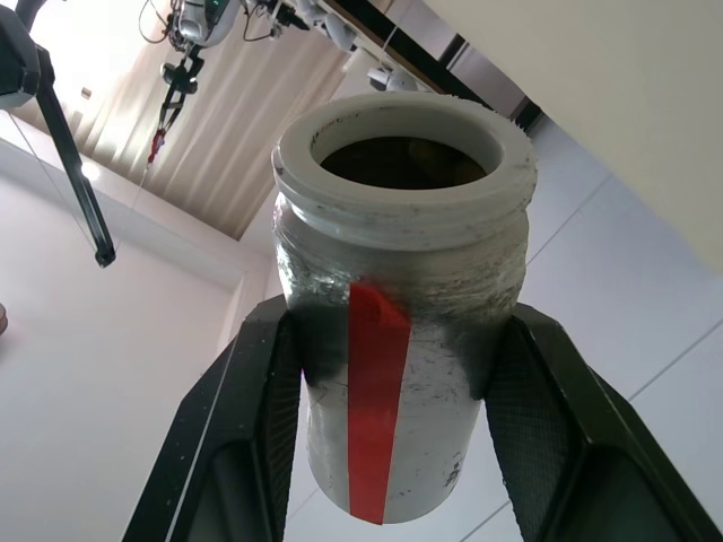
The range from the camera to the spot at (285, 182) is 7 centimeters.
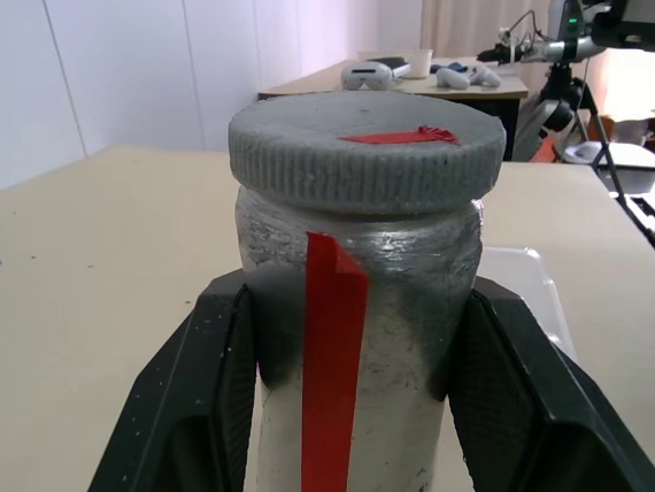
The range from the camera to the spot at (270, 382) is 9 centimeters.
